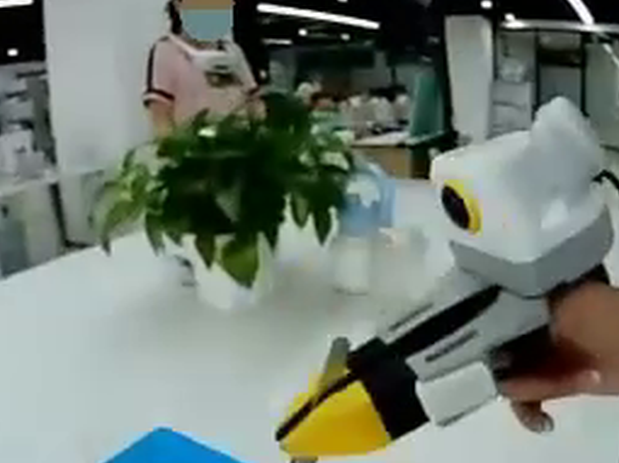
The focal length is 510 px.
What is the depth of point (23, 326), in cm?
80.2
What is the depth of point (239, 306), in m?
0.820
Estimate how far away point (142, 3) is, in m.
2.740
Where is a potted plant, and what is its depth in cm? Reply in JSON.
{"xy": [217, 187], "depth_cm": 66.5}
